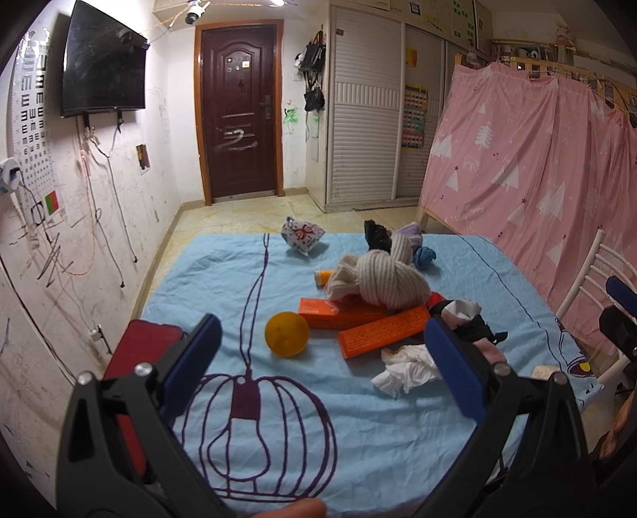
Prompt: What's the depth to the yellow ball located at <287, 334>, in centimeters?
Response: Around 20.4 centimeters

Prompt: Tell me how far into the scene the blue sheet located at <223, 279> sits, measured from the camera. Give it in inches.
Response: Around 12.2 inches

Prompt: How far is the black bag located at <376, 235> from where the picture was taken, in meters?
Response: Around 0.337 meters

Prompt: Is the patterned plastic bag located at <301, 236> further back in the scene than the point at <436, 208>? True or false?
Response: False

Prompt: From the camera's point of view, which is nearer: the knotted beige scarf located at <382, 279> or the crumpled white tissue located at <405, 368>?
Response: The crumpled white tissue

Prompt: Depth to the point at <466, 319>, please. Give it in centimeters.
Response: Around 20.6 centimeters

